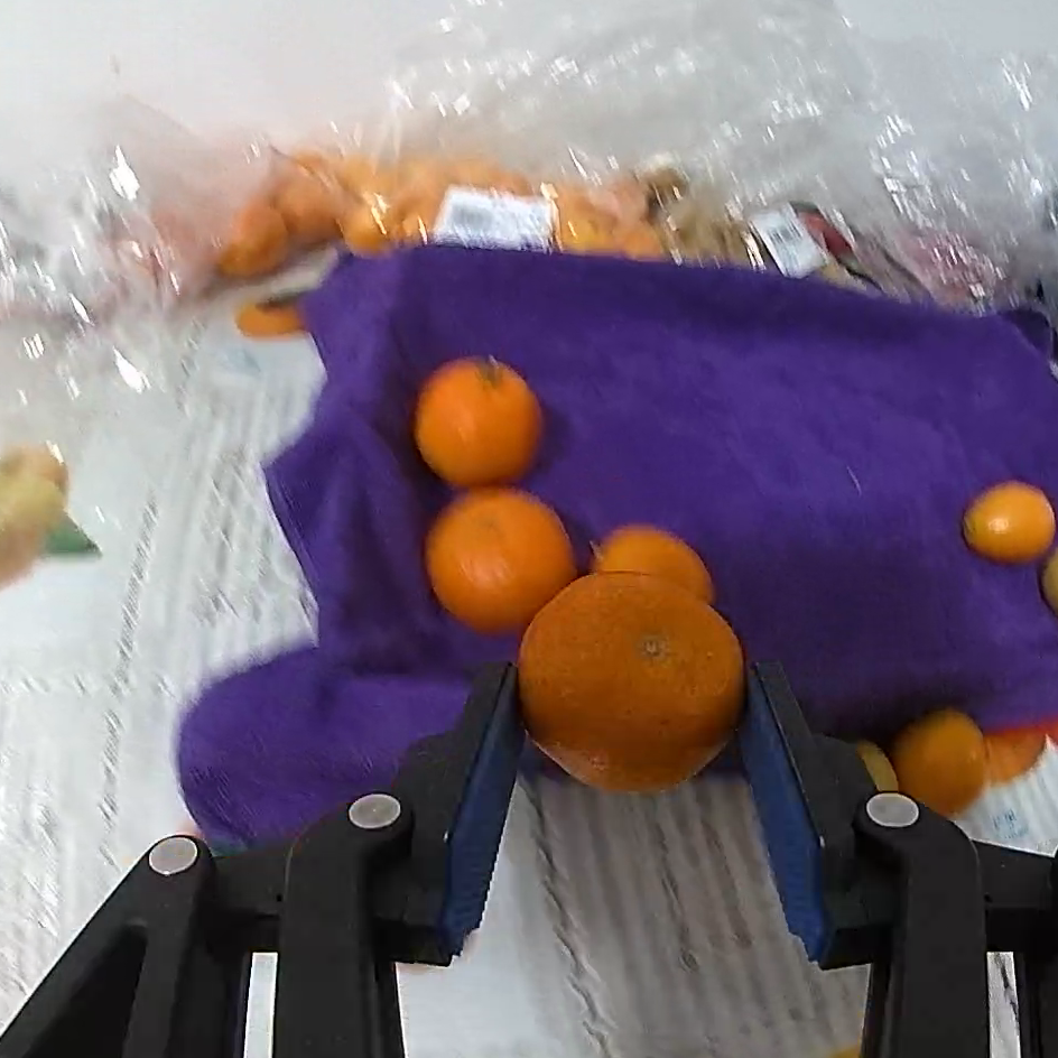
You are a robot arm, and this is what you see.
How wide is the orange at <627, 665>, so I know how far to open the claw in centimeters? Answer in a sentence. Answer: The orange at <627, 665> measures 3.8 cm across.
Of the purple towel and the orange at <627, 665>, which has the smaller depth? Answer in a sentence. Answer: Looking at the purple towel and the orange at <627, 665>, the camera sits closer to the orange.
